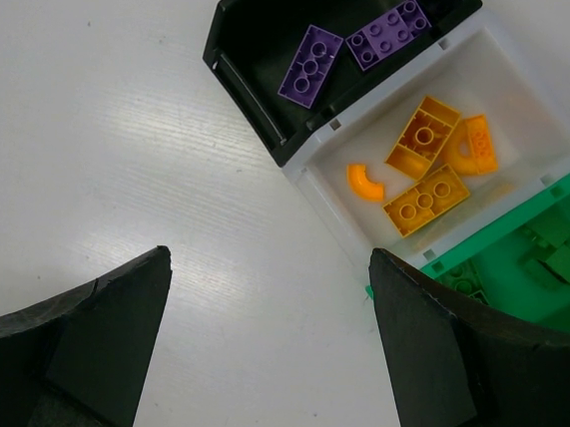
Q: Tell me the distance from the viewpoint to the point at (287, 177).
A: 32.7 centimetres.
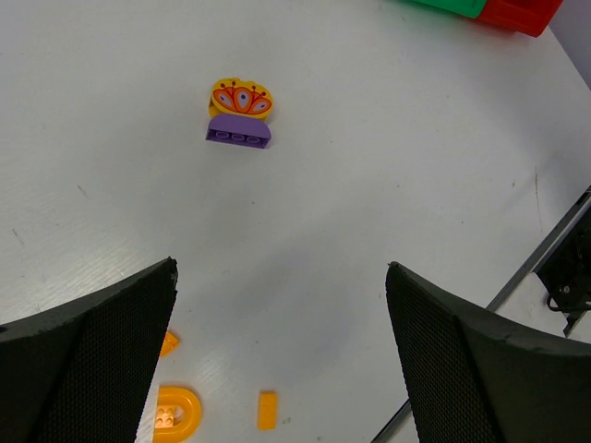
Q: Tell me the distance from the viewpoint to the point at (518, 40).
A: 56.6 centimetres.
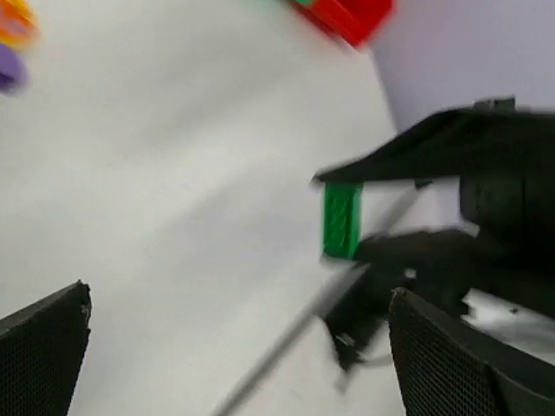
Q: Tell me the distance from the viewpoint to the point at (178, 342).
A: 44.7 centimetres.
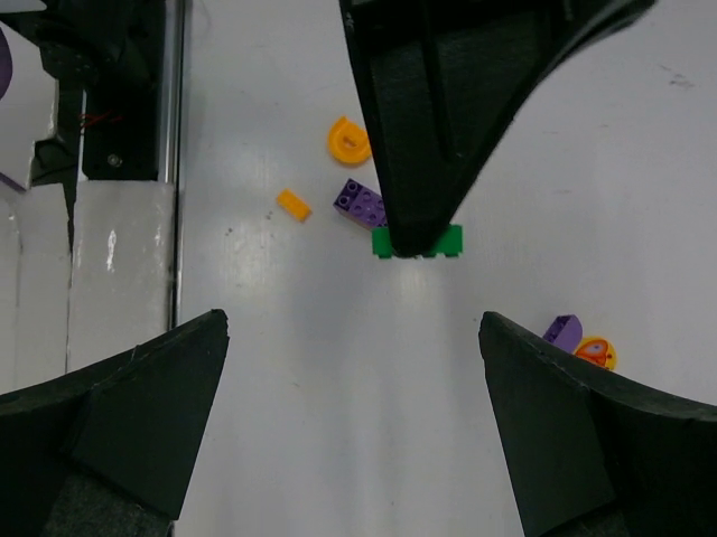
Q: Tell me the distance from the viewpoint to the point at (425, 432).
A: 40.7 centimetres.
